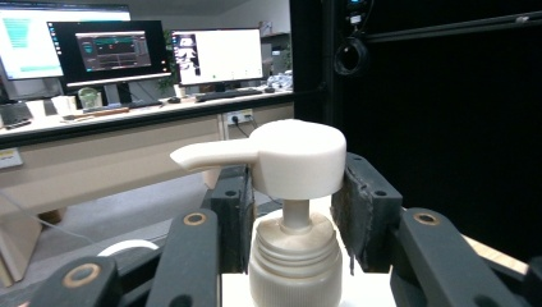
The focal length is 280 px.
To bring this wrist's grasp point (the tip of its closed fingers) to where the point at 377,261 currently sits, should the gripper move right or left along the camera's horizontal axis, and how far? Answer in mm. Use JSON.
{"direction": "right", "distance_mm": 21}

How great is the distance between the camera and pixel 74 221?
1885mm

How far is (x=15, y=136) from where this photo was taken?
84.4 cm

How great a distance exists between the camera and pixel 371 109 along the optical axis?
1405 millimetres

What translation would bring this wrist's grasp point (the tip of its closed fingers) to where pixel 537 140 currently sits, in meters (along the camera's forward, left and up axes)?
(0.816, -0.891, 0.055)

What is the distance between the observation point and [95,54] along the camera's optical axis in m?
1.638

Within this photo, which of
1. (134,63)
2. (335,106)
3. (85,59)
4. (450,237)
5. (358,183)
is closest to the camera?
(450,237)

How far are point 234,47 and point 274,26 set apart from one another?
15.800ft

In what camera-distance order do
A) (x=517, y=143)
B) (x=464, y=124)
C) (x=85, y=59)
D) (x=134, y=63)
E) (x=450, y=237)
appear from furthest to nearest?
(x=134, y=63) > (x=85, y=59) > (x=464, y=124) > (x=517, y=143) > (x=450, y=237)

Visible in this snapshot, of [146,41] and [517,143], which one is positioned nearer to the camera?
[517,143]

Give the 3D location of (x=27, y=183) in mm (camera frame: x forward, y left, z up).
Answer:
(1284, 1134, -137)

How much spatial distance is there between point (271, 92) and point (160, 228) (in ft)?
3.796

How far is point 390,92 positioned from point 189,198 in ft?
5.170

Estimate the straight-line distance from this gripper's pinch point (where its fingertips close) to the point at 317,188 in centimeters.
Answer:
3.3

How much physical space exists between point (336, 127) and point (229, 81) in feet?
2.928

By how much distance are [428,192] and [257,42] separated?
1.466 metres

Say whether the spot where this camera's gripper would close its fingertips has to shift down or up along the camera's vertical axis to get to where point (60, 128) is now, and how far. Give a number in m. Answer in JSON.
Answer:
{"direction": "up", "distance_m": 0.091}

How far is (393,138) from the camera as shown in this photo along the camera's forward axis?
1.358 m

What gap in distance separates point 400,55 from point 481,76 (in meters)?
0.326

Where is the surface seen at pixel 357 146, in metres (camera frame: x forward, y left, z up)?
(1.539, -0.481, 0.042)

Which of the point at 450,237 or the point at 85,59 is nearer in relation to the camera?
the point at 450,237

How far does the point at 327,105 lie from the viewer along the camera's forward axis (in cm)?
151.2

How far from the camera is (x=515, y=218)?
40.90 inches

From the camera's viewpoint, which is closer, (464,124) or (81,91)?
(464,124)

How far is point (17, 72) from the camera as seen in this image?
3167 millimetres

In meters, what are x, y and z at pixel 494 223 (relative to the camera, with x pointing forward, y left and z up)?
(1.103, -0.897, -0.277)

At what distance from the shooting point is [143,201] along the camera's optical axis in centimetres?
213.8
